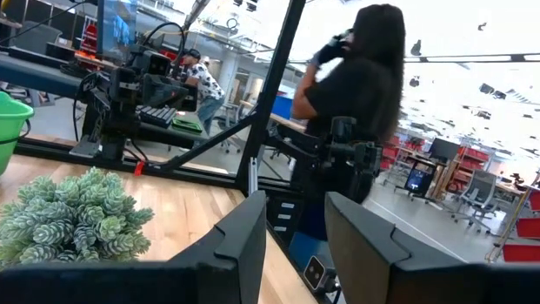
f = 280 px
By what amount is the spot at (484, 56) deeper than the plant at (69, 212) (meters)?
3.58
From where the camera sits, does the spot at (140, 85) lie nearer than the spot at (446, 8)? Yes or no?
Yes
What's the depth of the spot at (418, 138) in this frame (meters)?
4.84
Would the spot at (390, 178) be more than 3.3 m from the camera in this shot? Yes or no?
Yes
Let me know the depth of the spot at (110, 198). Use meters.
0.29
